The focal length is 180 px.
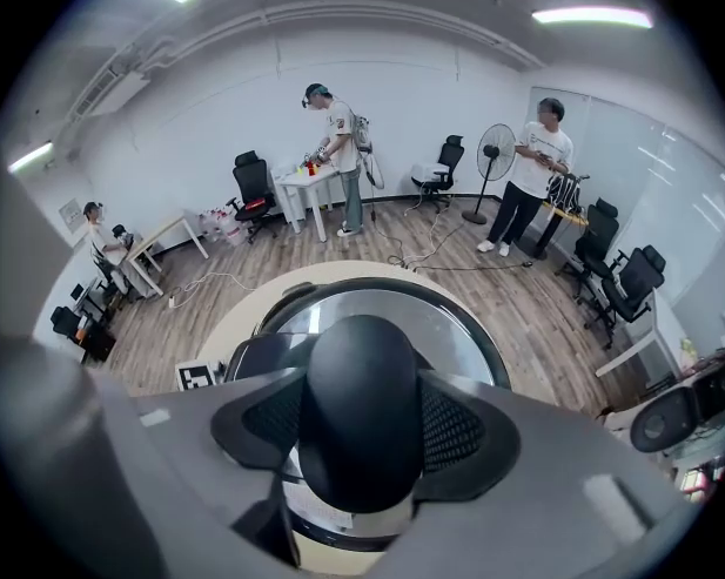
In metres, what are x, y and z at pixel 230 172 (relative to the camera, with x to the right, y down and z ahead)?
(-2.024, -1.798, 2.045)

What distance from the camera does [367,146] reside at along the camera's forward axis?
1.540m

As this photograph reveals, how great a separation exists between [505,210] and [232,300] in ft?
10.149

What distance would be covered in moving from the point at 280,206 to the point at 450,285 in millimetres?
2825

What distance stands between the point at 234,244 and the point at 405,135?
10.259 ft

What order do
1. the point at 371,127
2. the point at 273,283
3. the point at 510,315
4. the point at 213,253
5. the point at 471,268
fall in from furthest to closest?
1. the point at 213,253
2. the point at 371,127
3. the point at 471,268
4. the point at 510,315
5. the point at 273,283

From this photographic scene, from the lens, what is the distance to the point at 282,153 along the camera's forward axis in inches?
81.21

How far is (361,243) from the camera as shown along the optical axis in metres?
2.090

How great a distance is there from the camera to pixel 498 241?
1975 mm

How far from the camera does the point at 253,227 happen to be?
2.622 metres

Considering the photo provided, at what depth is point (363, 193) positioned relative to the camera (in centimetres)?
277.7

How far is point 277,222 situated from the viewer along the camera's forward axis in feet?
8.929

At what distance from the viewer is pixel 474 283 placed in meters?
1.577

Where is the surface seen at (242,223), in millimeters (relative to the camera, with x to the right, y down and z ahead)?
(-1908, -1042, 2413)

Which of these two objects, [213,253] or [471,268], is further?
[213,253]

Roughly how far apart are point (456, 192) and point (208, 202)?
4.532 metres

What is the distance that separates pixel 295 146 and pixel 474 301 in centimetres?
297.5

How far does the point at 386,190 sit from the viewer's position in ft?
9.177

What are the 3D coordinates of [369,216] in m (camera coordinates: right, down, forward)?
(0.105, -1.095, 2.543)

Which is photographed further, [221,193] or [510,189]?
[221,193]

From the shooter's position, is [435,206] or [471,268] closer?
[471,268]

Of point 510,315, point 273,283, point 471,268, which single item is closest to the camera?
point 273,283

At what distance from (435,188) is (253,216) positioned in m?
2.653
